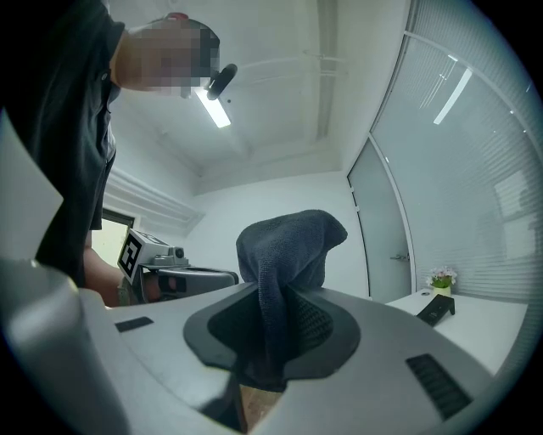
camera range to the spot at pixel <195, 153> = 236cm
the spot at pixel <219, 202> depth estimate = 240cm
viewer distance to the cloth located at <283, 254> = 10cm
